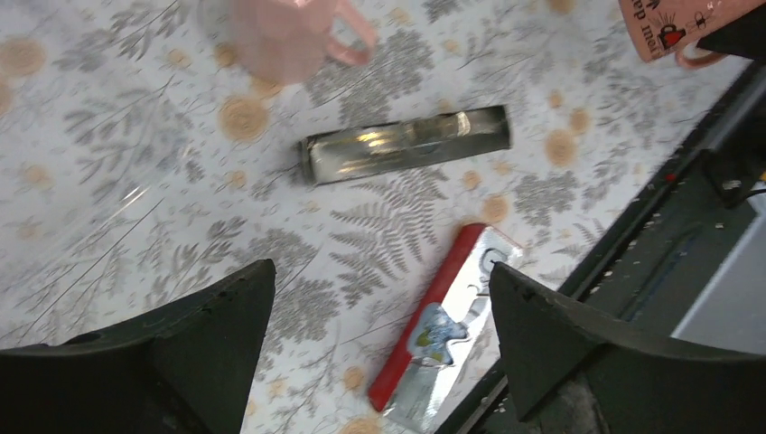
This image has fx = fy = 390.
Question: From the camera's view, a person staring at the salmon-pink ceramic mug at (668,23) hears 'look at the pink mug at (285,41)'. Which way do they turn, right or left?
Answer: Left

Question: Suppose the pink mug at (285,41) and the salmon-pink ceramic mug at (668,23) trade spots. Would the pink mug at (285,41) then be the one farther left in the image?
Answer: No

